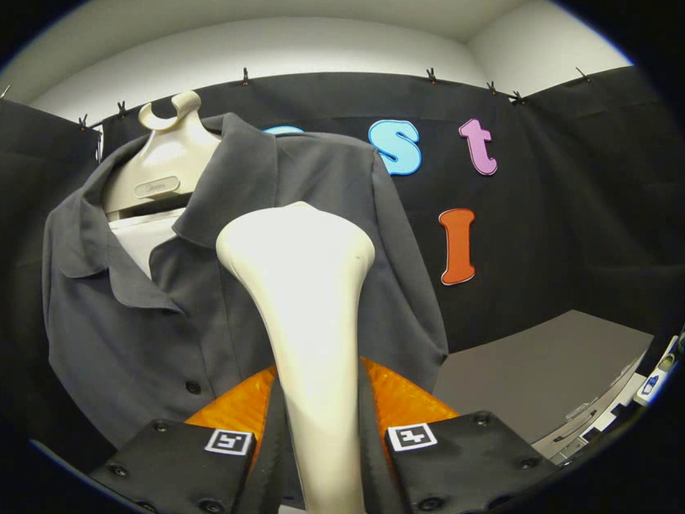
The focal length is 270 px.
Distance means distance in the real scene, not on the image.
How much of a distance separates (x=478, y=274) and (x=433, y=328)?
0.95 m

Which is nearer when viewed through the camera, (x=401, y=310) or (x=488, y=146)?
(x=401, y=310)

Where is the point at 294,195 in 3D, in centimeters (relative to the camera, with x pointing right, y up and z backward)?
(-4.0, 5.9, -21.4)

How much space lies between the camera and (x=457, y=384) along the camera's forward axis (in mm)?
353

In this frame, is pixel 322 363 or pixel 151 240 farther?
pixel 151 240

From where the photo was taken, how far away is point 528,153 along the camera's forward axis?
3.392ft

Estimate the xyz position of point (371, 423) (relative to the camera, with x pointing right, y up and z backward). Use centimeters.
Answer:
(1.2, -6.9, -7.9)

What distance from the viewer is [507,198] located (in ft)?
3.36

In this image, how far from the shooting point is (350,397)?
4.24 inches

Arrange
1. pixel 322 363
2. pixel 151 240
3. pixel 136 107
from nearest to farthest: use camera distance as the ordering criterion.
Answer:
pixel 322 363, pixel 151 240, pixel 136 107

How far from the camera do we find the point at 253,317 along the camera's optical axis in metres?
0.20

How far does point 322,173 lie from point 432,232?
821 millimetres

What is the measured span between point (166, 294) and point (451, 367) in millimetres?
448

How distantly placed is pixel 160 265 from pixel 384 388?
19.9 centimetres

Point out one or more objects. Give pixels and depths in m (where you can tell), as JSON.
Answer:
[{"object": "cream hanger form", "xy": [163, 166]}, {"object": "grey worktop", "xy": [541, 373]}, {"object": "garment steamer", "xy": [305, 340], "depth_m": 0.113}, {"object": "shirt", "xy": [159, 316], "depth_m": 0.184}]

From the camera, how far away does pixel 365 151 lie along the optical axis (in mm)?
238

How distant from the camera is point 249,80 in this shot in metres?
0.80

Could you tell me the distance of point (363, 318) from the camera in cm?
22.1
